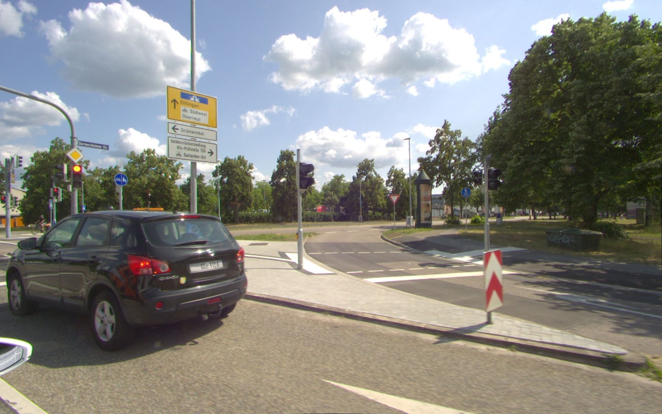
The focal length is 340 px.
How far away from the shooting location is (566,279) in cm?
894

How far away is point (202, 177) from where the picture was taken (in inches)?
2063

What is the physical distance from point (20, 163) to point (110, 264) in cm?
2863

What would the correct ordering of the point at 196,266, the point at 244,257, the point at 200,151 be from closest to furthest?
the point at 196,266, the point at 244,257, the point at 200,151

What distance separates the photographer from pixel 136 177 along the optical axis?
138 feet

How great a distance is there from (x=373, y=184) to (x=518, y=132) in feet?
164

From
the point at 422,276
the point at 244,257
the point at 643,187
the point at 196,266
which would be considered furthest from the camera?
the point at 643,187

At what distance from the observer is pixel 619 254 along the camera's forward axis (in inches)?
494

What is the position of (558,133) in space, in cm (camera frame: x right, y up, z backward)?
(1428, 480, -2128)

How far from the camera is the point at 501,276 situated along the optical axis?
5.00 metres

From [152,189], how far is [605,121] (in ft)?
140

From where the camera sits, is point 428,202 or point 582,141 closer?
point 582,141

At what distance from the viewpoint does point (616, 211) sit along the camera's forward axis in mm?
13984

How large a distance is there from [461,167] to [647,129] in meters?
20.7

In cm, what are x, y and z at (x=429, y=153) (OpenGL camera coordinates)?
(1125, 668, -3904)

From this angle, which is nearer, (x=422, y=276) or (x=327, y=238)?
(x=422, y=276)

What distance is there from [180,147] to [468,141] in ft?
106

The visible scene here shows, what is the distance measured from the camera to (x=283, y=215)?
5830cm

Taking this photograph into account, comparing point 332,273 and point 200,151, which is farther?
point 200,151

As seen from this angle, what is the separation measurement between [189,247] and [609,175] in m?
17.0

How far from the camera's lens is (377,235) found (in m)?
25.9

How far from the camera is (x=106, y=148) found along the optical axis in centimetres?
1328

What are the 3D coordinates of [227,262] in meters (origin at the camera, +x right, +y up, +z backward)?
(-1.34, -0.60, -4.37)
